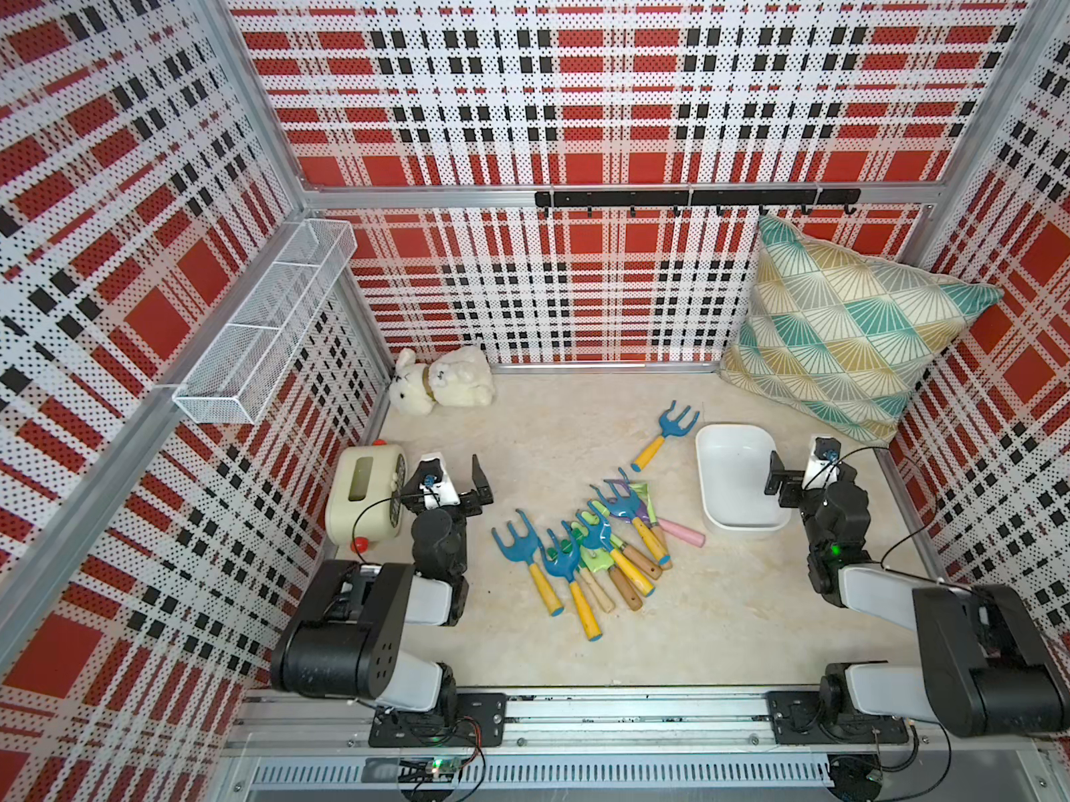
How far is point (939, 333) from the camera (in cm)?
86.1
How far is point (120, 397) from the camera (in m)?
0.579
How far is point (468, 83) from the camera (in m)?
0.787
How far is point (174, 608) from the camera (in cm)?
65.2
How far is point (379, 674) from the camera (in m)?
0.456
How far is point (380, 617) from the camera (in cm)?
46.5
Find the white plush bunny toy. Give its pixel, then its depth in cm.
(459, 375), 106.9 cm
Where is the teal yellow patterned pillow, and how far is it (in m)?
(824, 329), 0.940 m
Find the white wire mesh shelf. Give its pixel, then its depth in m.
(239, 372), 0.707 m
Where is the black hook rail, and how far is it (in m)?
(810, 199), 0.911 m
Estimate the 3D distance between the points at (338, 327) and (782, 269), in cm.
94.6
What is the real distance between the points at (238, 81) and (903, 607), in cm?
116.7
